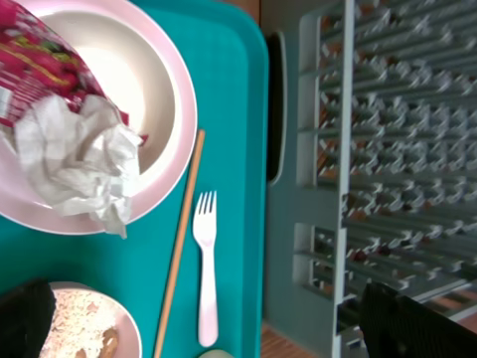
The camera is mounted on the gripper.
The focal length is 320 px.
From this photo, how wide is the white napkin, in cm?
around 7.3 cm

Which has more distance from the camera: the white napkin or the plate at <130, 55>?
the plate

